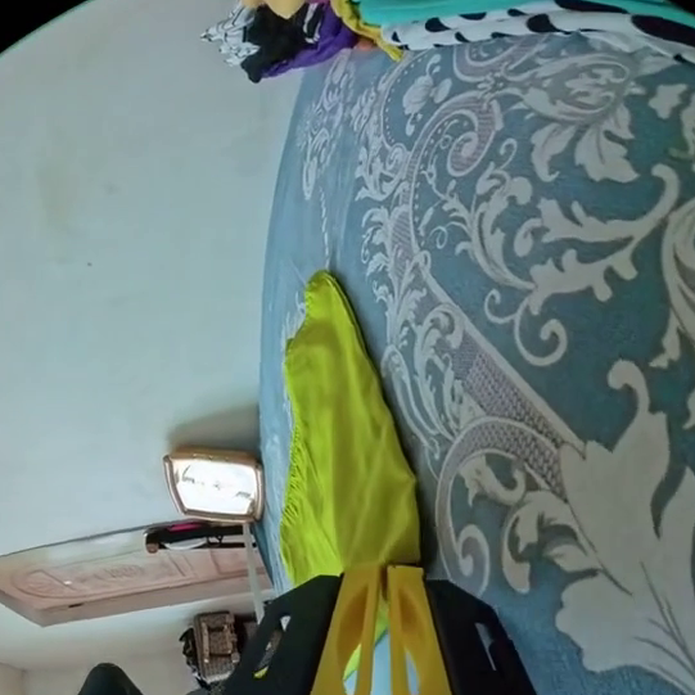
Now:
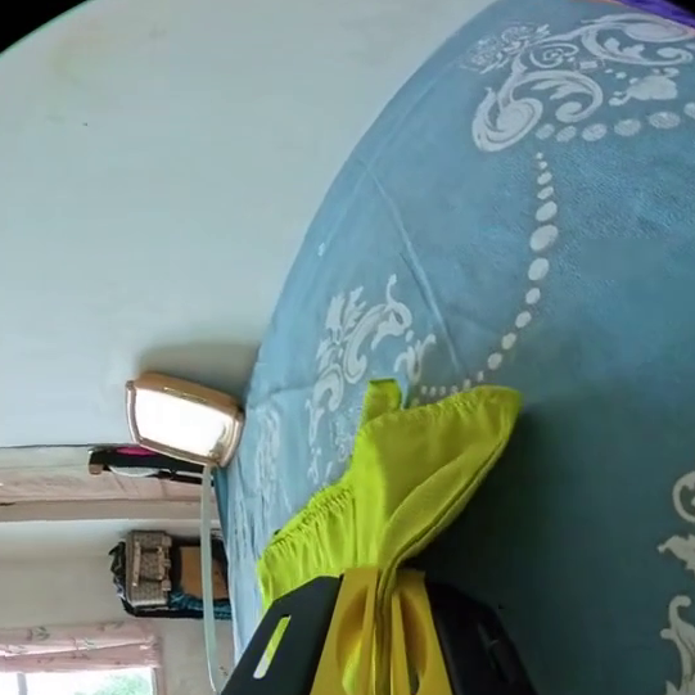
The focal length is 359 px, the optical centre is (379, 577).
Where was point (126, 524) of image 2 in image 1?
[191, 609]
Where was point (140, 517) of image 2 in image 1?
[201, 598]
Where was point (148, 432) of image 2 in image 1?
[190, 502]
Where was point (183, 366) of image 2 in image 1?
[207, 437]
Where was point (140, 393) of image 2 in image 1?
[176, 464]
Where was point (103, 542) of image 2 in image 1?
[172, 630]
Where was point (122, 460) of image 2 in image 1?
[174, 536]
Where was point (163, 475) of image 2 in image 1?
[211, 545]
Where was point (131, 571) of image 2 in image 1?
[202, 649]
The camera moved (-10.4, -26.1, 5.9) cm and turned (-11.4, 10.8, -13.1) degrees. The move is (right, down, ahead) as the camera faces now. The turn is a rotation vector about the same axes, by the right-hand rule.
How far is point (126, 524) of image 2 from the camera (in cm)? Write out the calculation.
Same point in image 1: (191, 609)
Lens distortion: too large to triangulate
Estimated depth ~ 218.4 cm
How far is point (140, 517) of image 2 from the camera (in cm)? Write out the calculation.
Same point in image 1: (201, 598)
Lens distortion: too large to triangulate
Estimated depth ~ 211.9 cm
